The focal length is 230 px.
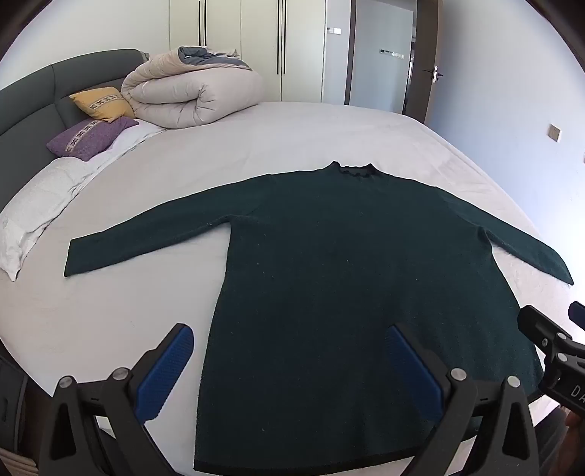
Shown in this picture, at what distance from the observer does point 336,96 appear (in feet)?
8.387

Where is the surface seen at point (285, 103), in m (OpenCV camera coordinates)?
(-0.044, -0.916, 1.395)

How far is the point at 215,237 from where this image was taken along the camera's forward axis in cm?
36.8

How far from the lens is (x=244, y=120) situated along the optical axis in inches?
39.12

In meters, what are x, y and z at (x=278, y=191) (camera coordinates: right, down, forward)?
(-0.027, -0.091, 0.454)

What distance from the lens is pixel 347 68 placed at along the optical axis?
93.50 inches

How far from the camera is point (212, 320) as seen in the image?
0.248 m

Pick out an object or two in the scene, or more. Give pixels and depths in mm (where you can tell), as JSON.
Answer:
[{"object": "bed", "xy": [144, 191], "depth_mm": 513}, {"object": "open doorway", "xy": [383, 54]}, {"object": "purple cushion", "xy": [91, 138]}, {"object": "rolled beige duvet", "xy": [193, 96], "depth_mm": 941}, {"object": "dark green sweater", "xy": [345, 267], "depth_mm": 310}, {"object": "yellow cushion", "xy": [101, 104]}]

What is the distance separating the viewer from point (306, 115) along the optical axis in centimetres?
107.6

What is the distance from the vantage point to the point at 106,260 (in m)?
0.325

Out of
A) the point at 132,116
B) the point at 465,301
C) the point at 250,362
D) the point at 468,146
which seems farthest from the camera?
the point at 468,146

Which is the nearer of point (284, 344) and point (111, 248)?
point (284, 344)

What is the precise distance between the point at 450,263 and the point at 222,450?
15.46 inches

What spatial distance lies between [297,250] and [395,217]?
0.652ft

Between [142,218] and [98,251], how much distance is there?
0.396 feet

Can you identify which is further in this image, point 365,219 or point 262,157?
point 262,157

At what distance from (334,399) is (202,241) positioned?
0.297 metres

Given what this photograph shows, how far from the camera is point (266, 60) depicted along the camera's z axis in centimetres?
203.4
